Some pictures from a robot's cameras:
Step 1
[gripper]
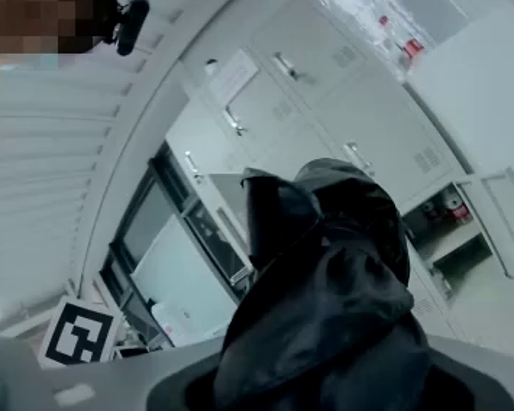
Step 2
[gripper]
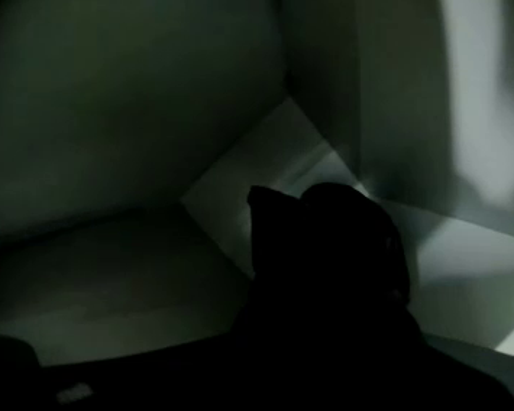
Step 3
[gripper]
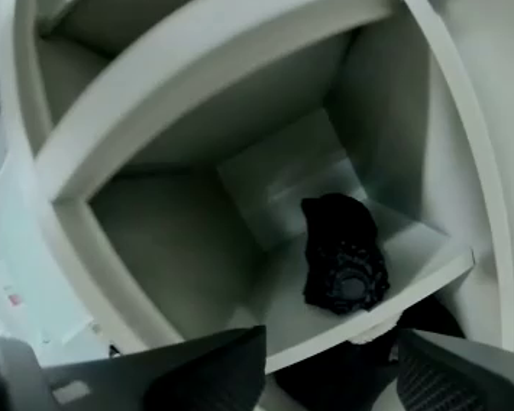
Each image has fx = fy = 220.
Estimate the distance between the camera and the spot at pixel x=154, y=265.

~0.19 meters.

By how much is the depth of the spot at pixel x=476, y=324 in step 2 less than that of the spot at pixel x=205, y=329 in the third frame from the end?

2.23 meters.

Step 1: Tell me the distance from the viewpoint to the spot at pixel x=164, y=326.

~1.72 meters.

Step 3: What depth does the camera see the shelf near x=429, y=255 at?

~0.16 meters.

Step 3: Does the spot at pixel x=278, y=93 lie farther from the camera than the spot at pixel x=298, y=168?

No.

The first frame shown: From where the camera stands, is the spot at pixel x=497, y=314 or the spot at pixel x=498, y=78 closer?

The spot at pixel x=498, y=78.

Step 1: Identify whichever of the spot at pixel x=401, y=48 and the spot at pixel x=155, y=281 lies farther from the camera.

The spot at pixel x=155, y=281.

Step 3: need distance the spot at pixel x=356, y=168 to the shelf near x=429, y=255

~0.30 meters.

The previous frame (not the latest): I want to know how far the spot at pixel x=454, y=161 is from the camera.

~0.09 meters.

